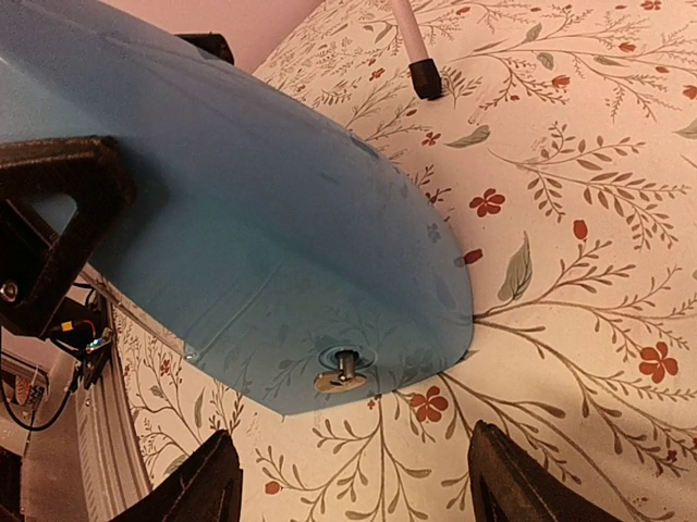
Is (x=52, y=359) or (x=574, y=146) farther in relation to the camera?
(x=52, y=359)

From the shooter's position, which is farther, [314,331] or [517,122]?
[517,122]

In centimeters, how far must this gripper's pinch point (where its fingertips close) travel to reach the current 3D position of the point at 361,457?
5.7

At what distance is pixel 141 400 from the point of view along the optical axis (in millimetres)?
277

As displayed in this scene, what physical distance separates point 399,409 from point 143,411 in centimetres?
24.3

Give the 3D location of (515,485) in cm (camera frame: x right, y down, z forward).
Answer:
(3.7, 5.1, 6.6)

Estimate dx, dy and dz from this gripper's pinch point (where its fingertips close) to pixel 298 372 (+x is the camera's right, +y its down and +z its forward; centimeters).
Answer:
(-2.0, -1.1, 3.5)

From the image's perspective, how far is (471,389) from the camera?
0.13 meters

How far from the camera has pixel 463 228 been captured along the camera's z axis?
0.17m

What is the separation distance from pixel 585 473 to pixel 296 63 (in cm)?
53.3

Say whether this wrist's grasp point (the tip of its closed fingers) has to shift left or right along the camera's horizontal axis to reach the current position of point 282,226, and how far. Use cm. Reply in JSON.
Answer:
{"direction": "left", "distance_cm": 1.8}

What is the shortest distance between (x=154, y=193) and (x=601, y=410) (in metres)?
0.14

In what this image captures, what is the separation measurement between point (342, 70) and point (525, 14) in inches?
7.70

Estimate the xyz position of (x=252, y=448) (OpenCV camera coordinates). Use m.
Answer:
(-0.053, 0.102, 0.178)

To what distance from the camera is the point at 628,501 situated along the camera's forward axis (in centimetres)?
7.5

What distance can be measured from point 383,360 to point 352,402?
0.04 metres

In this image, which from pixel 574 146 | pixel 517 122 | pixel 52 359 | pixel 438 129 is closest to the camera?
pixel 574 146

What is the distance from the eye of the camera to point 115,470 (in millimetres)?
250

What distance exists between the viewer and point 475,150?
0.617 ft

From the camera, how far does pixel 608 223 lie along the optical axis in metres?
0.12

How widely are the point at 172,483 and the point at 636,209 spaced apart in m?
0.18

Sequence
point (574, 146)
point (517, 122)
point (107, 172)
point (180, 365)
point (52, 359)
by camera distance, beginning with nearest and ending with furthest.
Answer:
point (107, 172), point (574, 146), point (517, 122), point (180, 365), point (52, 359)

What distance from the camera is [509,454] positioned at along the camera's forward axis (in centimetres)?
7.4

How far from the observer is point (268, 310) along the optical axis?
103mm

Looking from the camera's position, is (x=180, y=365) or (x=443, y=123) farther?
(x=180, y=365)

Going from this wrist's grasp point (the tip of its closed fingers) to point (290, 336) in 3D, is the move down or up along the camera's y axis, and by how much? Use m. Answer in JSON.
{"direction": "up", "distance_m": 0.028}

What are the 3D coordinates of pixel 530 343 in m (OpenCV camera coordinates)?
(0.067, 0.031, 0.124)
